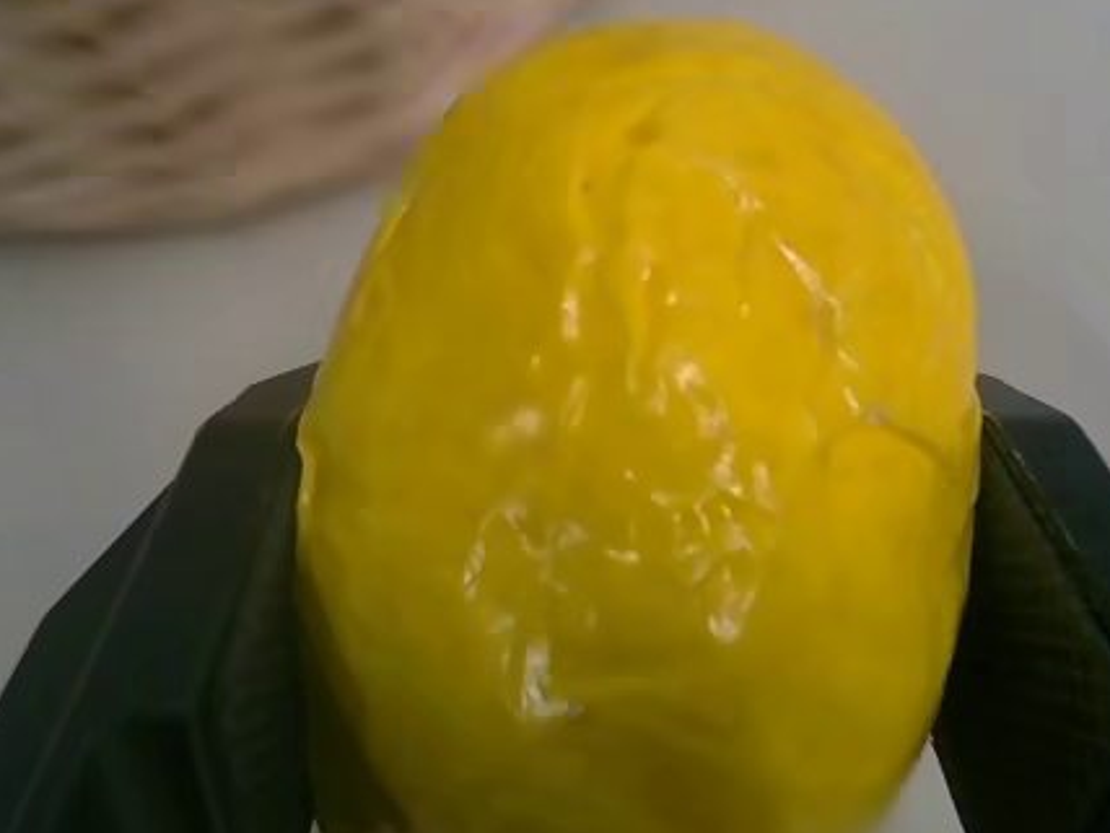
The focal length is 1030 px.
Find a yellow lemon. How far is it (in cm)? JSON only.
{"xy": [639, 432], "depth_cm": 5.9}
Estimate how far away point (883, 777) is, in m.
0.064
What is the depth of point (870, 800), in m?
0.064
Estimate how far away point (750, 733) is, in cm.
5.8
